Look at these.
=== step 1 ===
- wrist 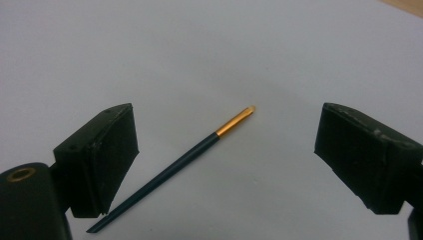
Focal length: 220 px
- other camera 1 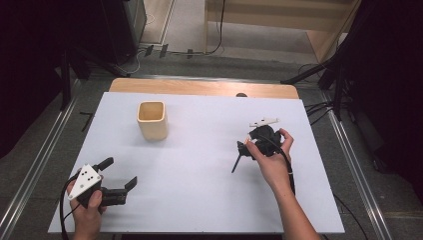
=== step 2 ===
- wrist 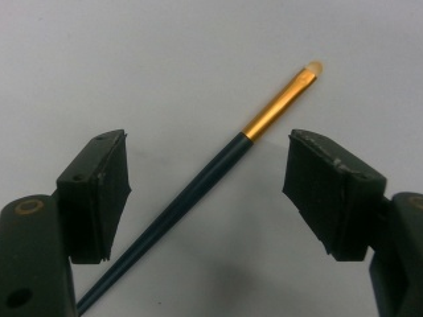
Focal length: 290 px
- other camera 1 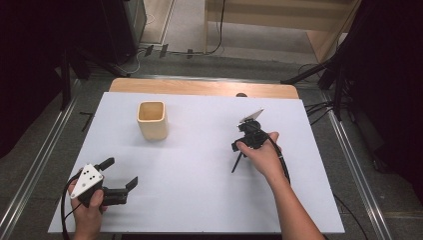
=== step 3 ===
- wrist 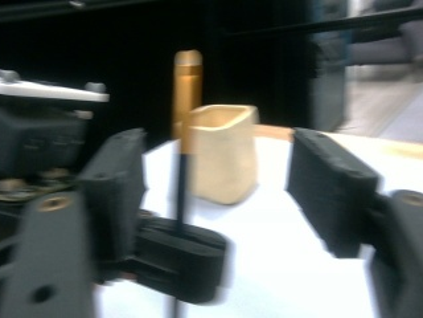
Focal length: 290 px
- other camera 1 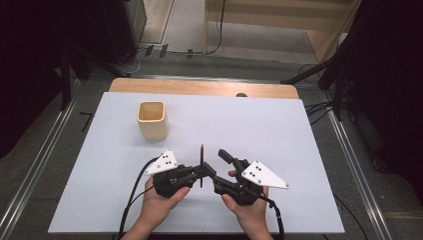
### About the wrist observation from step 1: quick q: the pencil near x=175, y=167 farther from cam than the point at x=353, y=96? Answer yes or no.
no

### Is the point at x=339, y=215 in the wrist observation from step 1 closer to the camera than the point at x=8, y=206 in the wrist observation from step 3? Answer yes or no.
no

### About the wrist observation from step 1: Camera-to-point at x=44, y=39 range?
0.189 metres

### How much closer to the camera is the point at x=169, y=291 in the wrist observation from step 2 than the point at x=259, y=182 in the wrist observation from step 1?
0.040 metres

